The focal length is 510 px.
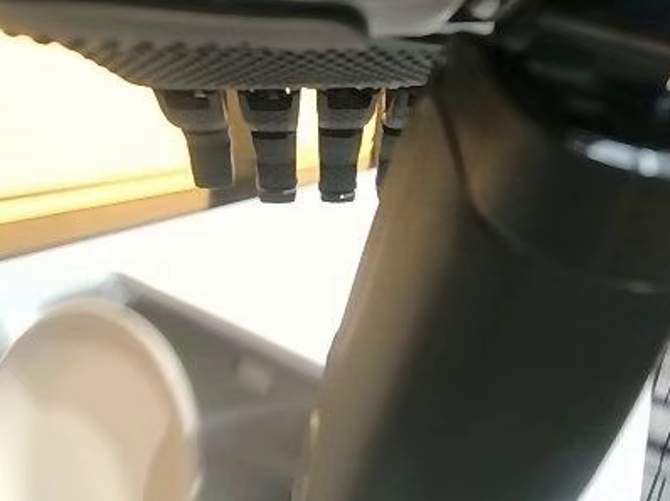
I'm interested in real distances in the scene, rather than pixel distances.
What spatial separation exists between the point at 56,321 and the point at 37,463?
0.325 ft

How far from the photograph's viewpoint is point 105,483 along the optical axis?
0.334 metres

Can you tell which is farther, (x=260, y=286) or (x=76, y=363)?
(x=260, y=286)

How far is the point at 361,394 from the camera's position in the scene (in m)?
0.065

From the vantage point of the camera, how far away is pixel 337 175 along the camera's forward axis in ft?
0.547

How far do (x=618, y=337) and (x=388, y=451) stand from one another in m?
0.028

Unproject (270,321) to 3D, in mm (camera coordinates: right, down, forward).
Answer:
(-61, 69, 487)

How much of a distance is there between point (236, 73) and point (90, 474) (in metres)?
0.347

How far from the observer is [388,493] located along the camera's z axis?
6.4cm

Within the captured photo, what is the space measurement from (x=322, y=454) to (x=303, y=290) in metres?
0.483

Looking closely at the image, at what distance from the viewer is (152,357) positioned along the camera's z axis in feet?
1.051

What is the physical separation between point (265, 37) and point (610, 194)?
1.69 inches

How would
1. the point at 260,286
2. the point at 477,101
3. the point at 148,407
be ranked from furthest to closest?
the point at 260,286
the point at 148,407
the point at 477,101

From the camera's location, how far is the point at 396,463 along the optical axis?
6.2cm

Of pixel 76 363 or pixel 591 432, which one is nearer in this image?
pixel 591 432

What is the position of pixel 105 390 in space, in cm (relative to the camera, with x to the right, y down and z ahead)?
(-15.2, 9.4, 34.3)

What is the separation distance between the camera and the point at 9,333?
0.448 meters

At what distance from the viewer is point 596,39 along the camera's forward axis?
0.160 feet

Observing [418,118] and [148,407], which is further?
[148,407]

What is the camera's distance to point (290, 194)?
19.1 centimetres

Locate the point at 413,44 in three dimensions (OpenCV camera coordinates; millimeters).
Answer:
(10, -26, 64)

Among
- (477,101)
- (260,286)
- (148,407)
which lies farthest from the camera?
(260,286)

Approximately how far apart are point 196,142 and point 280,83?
0.246 ft
